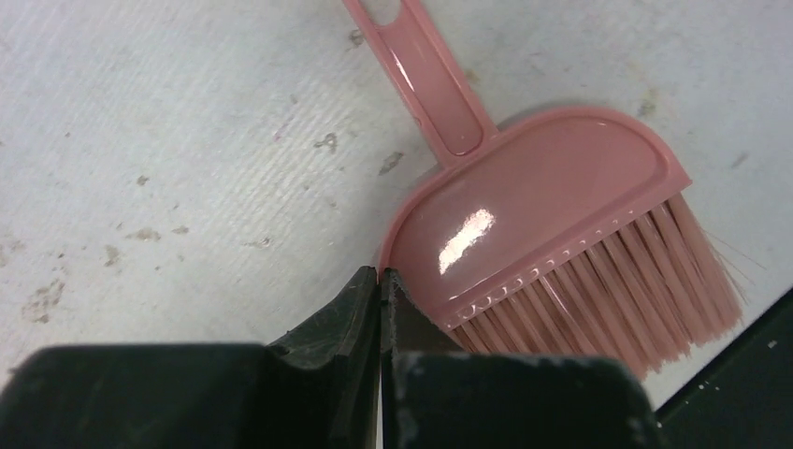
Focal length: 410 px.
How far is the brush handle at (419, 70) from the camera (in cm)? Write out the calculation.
Real size ≈ 2.2 cm
Edges: (395, 85), (450, 52)
Size in the image = √((450 − 395)² + (85 − 52)²) = 64 px
Distance = focal length × real size / size in the image = 410 × 2.2 / 64 = 14.1 cm
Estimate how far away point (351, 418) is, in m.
0.074
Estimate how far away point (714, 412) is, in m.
0.174
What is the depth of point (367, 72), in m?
0.143
